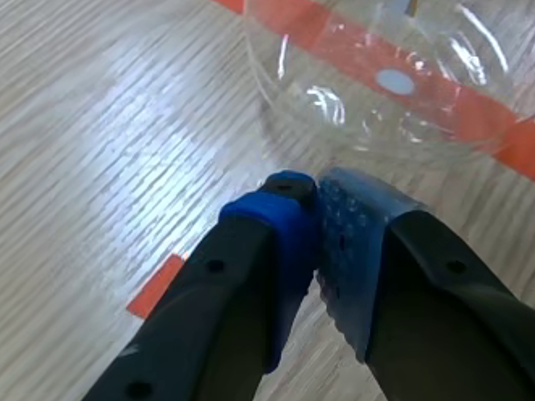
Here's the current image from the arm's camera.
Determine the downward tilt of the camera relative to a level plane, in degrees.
61
